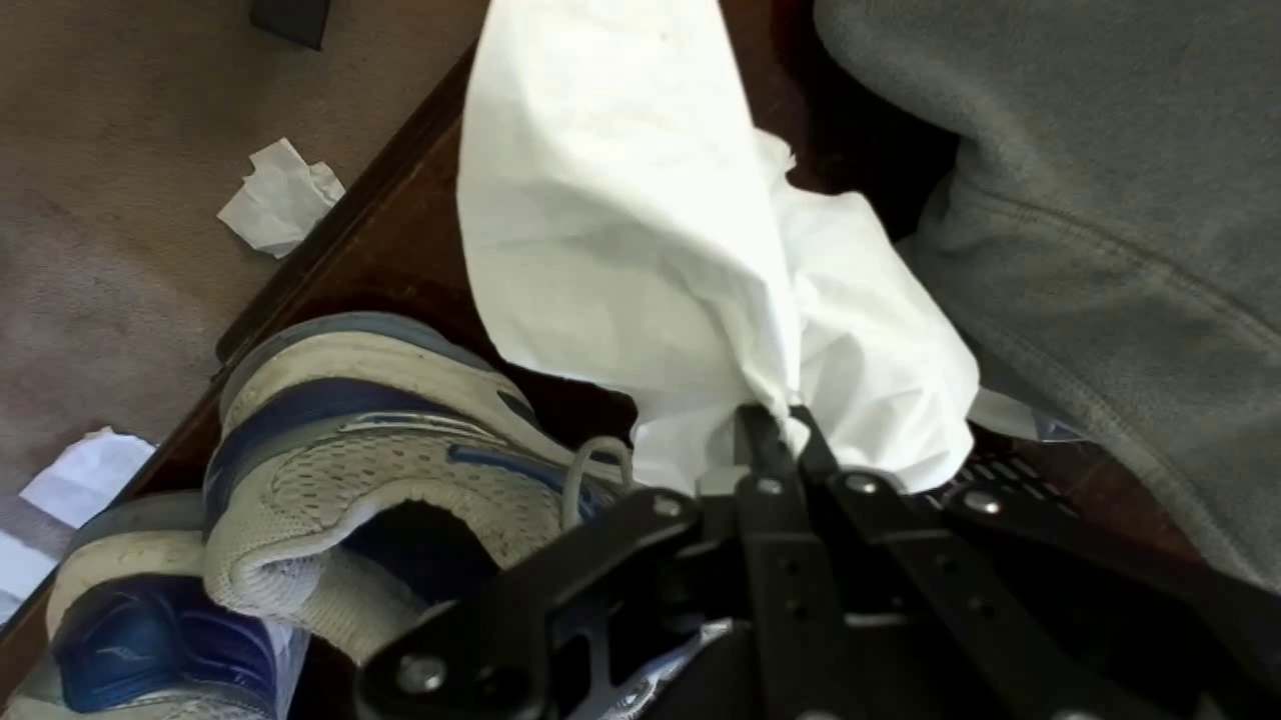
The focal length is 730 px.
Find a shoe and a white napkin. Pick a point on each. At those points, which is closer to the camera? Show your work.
Shoe: pixel (388, 491), depth ~ 21.0 cm
White napkin: pixel (291, 191), depth ~ 101.4 cm
Comparison: 21.0 < 101.4
Closer to the camera: shoe
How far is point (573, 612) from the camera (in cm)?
9.7
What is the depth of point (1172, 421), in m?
0.234
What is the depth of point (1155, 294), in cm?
22.1
